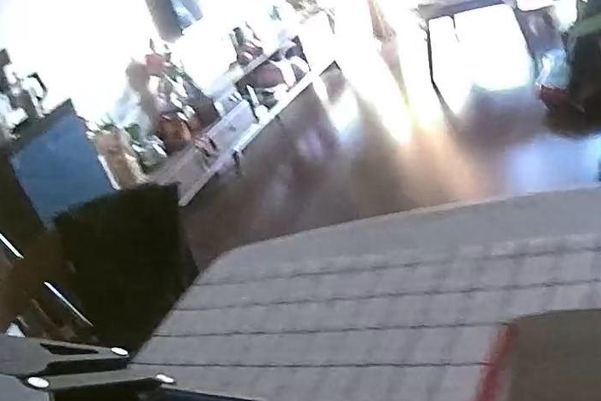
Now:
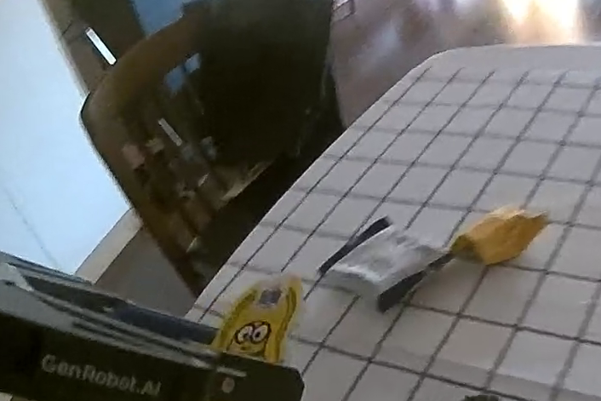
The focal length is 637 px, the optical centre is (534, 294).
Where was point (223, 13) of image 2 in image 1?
[85, 222]
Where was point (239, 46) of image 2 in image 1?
[104, 249]
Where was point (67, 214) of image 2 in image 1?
out of view
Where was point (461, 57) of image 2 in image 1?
[238, 257]
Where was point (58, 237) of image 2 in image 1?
out of view
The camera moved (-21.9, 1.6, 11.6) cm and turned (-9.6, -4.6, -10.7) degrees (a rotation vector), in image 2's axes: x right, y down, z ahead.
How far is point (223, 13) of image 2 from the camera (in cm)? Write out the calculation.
Same point in image 1: (85, 222)
Lens distortion: too large to triangulate
Estimated depth ~ 97.6 cm
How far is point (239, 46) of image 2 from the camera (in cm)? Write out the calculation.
Same point in image 1: (104, 249)
Lens distortion: too large to triangulate
Estimated depth ~ 101.2 cm
